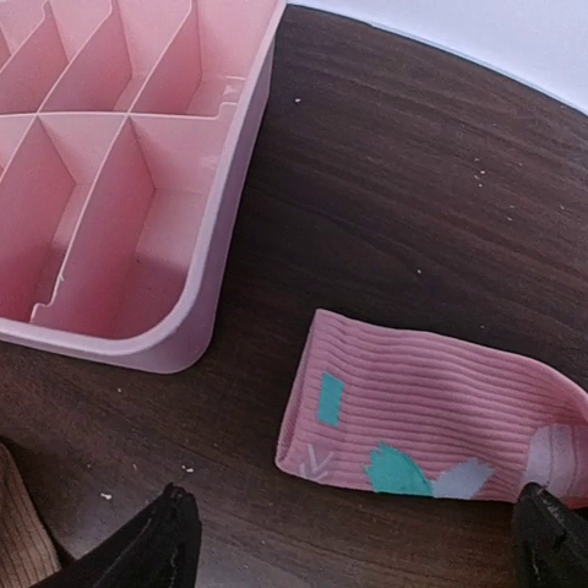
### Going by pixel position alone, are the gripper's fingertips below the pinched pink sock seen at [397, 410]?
Yes.

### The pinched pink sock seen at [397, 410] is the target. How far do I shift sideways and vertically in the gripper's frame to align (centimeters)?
Right: 2.2 centimeters / down: 4.6 centimeters.

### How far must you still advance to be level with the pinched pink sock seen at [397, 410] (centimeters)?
Roughly 9.5 centimeters.

